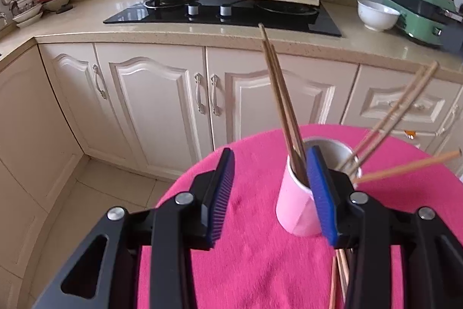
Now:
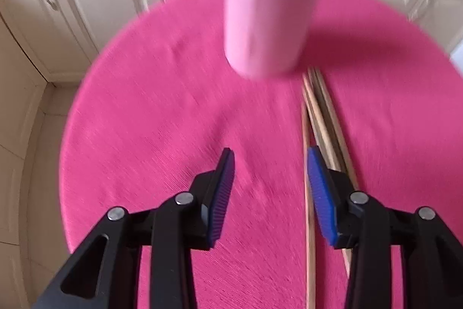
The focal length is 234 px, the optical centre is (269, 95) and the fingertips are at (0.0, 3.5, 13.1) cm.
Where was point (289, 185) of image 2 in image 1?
out of view
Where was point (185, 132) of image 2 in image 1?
[243, 274]
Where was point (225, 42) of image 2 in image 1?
[276, 205]
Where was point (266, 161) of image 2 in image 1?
[302, 297]
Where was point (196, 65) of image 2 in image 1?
[253, 222]
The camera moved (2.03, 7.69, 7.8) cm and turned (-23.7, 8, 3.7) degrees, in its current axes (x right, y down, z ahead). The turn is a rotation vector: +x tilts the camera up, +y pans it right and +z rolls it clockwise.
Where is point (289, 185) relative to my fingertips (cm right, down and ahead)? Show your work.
Match in image 1: out of view, so can't triangulate
Depth by eye ≈ 18.5 cm
Right of the camera ≈ 1.7 cm
Down from the camera ≈ 7.6 cm
Offset = (right, down, depth) - fingertips = (1.7, 7.6, 18.5) - (0.0, 3.5, 13.1) = (1.7, 4.1, 5.4) cm
Between the fingers? no
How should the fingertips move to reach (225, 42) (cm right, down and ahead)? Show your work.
Match in image 1: (276, 205)
Lens distortion: too large to triangulate
Depth by eye ≈ 23.6 cm
Right of the camera ≈ -4.6 cm
Down from the camera ≈ -5.5 cm
Offset = (right, down, depth) - fingertips = (-4.6, -5.5, 23.6) - (0.0, 3.5, 13.1) = (-4.6, -9.0, 10.5) cm
Between the fingers? no
